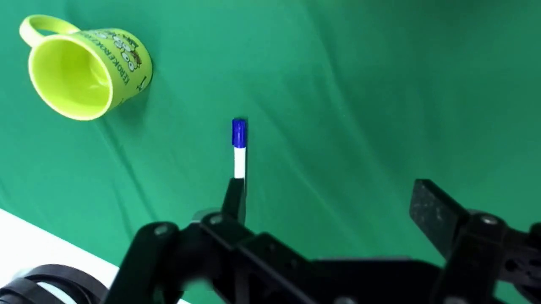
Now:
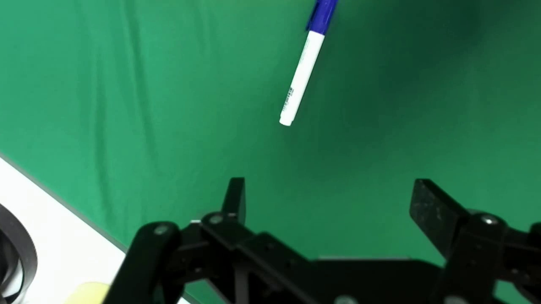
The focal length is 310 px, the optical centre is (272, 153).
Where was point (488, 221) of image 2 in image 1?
on the gripper
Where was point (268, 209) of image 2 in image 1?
hidden
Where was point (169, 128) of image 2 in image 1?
[168, 215]
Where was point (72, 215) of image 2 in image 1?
hidden
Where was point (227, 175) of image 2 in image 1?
hidden
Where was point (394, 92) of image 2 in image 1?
[310, 165]
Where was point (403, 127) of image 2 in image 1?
[327, 185]
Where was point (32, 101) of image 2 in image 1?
[85, 214]
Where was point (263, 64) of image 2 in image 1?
[214, 166]
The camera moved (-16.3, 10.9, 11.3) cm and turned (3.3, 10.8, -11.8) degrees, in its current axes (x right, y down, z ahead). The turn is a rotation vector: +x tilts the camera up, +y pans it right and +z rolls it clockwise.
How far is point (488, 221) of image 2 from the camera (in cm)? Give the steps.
In image 1: it moves with the camera, so can't triangulate
Depth by eye ≈ 11.4 cm
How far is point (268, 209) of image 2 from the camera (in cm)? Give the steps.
In image 1: hidden, so can't triangulate
Depth by eye ≈ 37.7 cm
